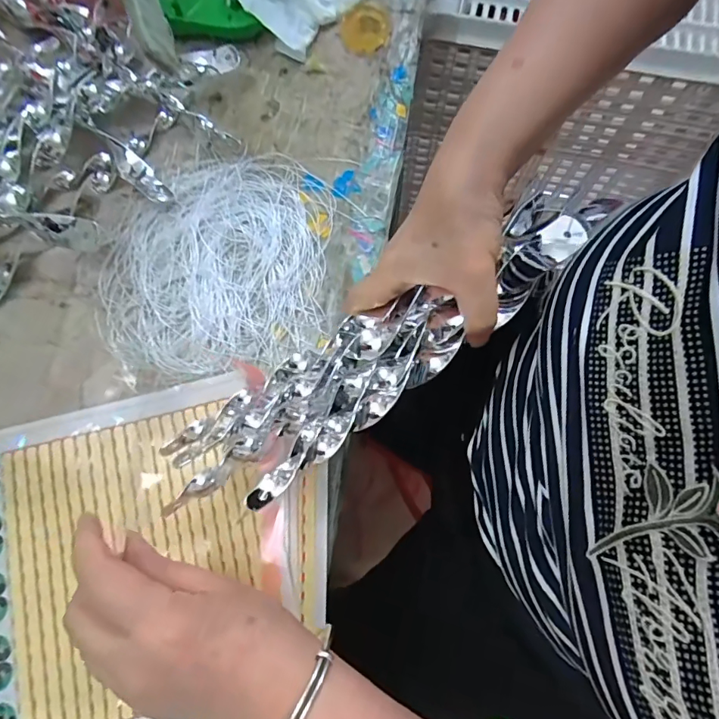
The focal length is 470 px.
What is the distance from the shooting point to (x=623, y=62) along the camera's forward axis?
0.272m

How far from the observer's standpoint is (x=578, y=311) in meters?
0.239

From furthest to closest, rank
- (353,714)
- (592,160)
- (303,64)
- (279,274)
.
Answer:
(592,160) → (303,64) → (279,274) → (353,714)

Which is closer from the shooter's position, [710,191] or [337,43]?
[710,191]

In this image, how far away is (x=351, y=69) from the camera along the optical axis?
0.428 m

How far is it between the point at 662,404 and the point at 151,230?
1.235 feet

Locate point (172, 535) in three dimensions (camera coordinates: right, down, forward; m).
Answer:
(-0.129, 0.122, 0.327)

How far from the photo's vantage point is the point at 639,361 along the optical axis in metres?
0.205

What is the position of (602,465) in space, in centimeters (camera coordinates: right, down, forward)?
(10.9, 4.8, 21.2)

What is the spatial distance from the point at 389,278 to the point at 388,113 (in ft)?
0.675

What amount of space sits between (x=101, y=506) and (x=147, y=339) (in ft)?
0.414

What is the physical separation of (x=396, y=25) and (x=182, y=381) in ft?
1.213

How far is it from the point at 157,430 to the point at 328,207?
22.1 cm

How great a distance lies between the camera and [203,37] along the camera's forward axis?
43.0 centimetres

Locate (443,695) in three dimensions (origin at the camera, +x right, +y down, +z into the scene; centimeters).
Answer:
(15.6, 62.3, 87.3)

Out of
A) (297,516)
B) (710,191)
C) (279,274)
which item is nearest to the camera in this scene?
(710,191)

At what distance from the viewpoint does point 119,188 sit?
0.401 metres

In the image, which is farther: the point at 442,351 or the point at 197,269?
the point at 197,269

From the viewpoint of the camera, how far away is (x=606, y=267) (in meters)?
0.229

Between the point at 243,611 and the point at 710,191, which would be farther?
the point at 243,611

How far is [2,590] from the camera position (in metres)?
0.321

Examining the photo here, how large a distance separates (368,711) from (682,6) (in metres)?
0.402

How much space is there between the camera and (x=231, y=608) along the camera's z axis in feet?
0.739
